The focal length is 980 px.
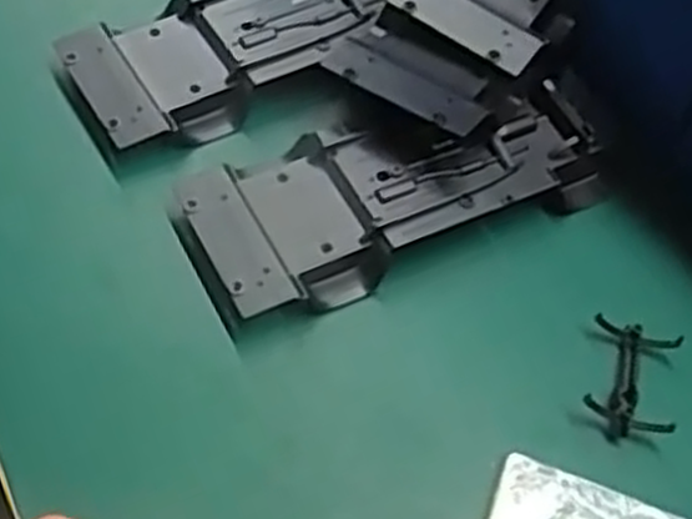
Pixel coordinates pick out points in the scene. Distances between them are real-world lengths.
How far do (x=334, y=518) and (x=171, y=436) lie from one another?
6.8cm

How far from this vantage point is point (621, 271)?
0.432 metres

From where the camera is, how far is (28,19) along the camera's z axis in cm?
46.4

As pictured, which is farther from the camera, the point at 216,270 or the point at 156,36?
the point at 156,36

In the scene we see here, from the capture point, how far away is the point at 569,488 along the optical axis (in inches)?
14.18

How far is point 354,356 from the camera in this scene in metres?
0.386

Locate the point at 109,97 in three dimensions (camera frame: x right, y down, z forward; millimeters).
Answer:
(-104, -71, 430)

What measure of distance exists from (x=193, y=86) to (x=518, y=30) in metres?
0.147

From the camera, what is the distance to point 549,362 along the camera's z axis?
396 mm

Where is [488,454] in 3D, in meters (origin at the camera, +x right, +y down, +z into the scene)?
(0.053, 0.073, 0.368)

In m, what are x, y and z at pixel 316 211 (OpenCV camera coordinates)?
(-0.012, -0.020, 0.405)

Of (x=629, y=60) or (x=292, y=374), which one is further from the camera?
(x=629, y=60)

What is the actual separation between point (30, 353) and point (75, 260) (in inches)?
1.83

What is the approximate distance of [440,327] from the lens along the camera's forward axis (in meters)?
0.399

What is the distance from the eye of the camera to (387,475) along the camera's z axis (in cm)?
35.7

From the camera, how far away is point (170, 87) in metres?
0.436

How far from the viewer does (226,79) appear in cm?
44.3

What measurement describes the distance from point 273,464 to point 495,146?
0.170m

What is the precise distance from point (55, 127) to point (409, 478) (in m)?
0.220

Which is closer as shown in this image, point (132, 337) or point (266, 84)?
point (132, 337)

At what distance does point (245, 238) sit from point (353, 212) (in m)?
0.046
